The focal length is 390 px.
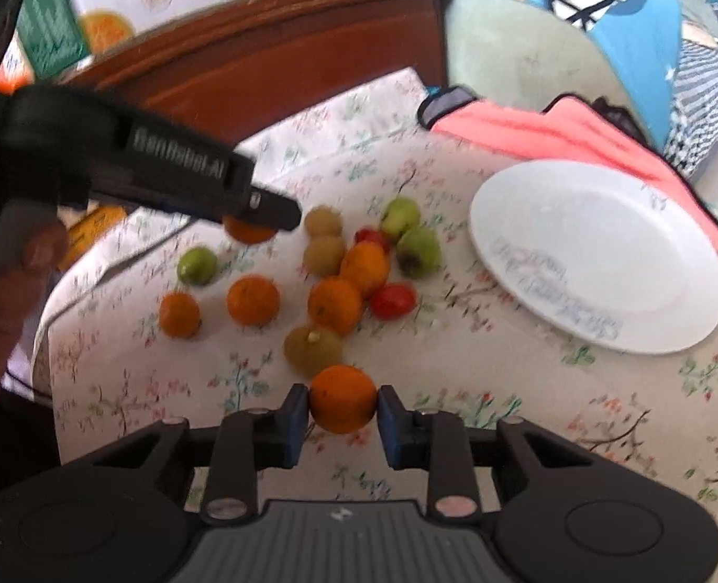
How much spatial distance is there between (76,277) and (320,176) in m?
0.258

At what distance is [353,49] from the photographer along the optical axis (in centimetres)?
39.3

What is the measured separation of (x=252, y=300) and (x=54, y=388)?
7.17 inches

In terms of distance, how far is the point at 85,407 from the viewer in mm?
210

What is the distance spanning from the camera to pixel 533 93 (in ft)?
1.353

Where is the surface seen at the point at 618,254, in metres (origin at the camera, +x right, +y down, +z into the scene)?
(0.187, -0.028, 0.235)

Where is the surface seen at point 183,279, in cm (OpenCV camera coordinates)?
(-12.7, -1.0, 26.3)

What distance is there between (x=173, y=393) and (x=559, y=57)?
503 millimetres

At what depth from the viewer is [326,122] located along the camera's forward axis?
39.1 cm

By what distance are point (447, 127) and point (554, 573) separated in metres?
0.404

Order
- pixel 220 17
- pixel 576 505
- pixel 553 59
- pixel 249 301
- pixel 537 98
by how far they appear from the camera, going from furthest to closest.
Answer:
1. pixel 537 98
2. pixel 553 59
3. pixel 220 17
4. pixel 249 301
5. pixel 576 505

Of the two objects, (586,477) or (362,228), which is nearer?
(586,477)

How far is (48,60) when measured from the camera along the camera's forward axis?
21.2 cm

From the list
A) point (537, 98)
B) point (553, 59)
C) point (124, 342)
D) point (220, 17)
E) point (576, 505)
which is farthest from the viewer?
point (537, 98)

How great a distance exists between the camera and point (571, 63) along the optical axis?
341 millimetres

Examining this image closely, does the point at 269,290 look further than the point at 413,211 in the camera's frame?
No

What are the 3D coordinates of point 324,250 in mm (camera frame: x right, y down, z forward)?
(-22, -27, 250)

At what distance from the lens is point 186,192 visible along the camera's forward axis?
10.3 centimetres

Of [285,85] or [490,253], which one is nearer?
[490,253]

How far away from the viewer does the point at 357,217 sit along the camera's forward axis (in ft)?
0.984

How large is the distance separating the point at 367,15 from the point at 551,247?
0.341 metres

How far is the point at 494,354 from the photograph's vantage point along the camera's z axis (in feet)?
0.662

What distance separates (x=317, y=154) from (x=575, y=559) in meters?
0.401
